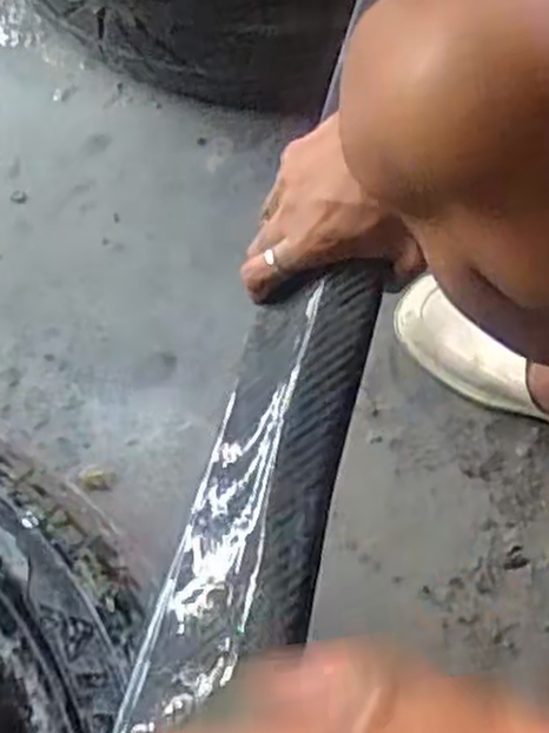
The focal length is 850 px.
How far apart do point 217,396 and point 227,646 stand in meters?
0.349

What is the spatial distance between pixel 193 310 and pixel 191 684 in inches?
15.88

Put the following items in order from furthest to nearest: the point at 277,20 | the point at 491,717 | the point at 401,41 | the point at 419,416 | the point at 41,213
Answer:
the point at 41,213 → the point at 419,416 → the point at 277,20 → the point at 491,717 → the point at 401,41

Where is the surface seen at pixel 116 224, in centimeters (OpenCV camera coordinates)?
(-15.2, -13.8, 81.4)

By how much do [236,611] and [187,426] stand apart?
0.333 m

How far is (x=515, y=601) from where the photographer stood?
69.8cm

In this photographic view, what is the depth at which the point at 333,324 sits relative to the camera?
463 mm

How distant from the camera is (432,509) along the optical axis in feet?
2.368

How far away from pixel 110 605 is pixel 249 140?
1.591 ft

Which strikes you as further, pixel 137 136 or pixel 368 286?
pixel 137 136

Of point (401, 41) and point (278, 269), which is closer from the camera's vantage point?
point (401, 41)

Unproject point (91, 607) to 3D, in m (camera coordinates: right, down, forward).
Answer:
(-0.099, 0.128, 0.496)

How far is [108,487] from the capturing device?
742mm

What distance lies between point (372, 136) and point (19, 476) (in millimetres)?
324

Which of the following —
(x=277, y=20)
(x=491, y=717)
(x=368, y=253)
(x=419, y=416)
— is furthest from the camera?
(x=419, y=416)

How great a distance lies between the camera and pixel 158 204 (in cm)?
81.6

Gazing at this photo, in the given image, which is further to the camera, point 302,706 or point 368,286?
point 368,286

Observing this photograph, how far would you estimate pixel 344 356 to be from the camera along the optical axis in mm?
462

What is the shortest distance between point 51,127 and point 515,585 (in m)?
0.612

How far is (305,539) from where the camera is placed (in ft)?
1.422

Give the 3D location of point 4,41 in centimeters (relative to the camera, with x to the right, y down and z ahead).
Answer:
(-28.8, -34.6, 88.0)

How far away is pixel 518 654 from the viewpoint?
68.9 cm

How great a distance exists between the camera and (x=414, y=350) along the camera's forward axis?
29.15 inches
